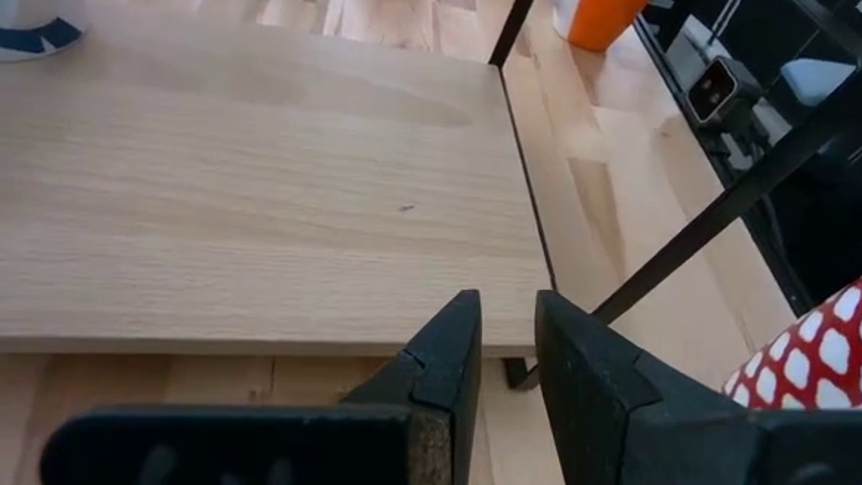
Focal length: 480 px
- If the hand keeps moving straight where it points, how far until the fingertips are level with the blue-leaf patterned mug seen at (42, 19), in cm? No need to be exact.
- 14 cm
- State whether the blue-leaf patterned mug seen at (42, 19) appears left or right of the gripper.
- left
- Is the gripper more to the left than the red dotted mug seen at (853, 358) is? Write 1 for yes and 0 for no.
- 1
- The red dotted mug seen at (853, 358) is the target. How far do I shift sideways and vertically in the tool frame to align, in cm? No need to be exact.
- 12 cm right, 4 cm down
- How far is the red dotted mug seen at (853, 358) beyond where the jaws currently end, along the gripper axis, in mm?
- 40 mm
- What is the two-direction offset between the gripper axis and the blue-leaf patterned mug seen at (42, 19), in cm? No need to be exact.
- 21 cm left, 7 cm up
